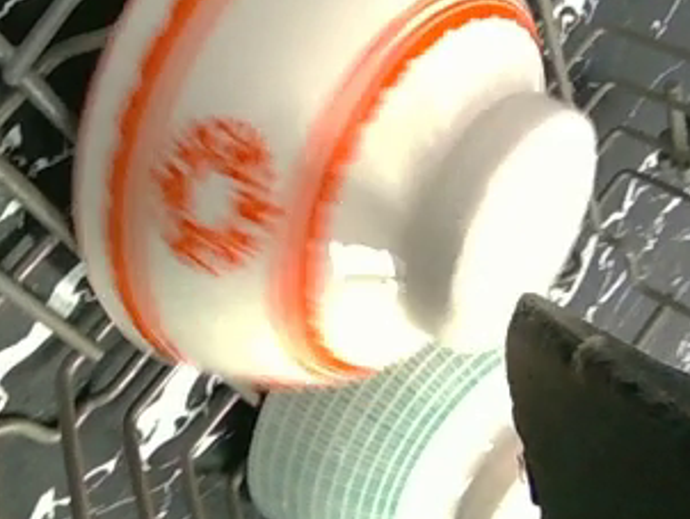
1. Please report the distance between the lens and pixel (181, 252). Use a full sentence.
The estimated depth of pixel (181, 252) from the camera is 145 millimeters.
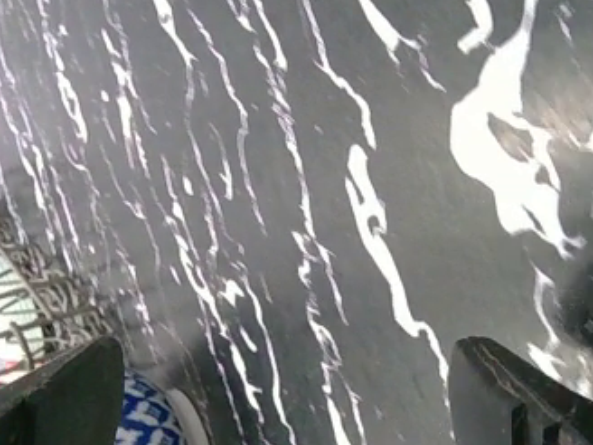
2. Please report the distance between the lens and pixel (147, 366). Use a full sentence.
The estimated depth of pixel (147, 366) from the camera is 425 millimeters.
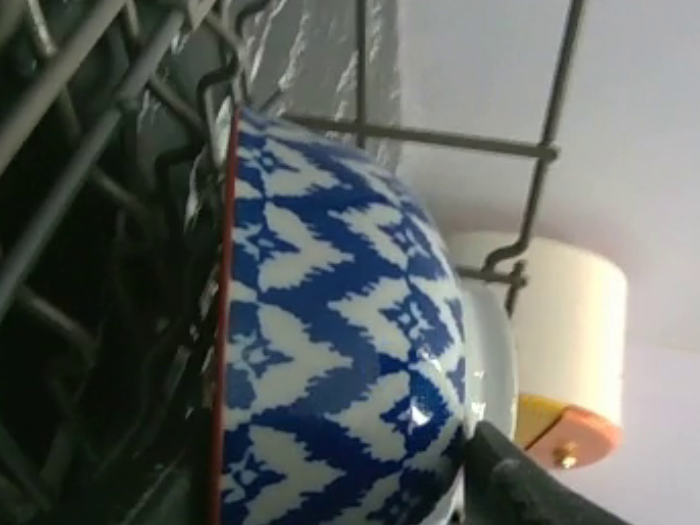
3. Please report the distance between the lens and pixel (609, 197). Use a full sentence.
The estimated depth of pixel (609, 197) from the camera is 728 millimeters.
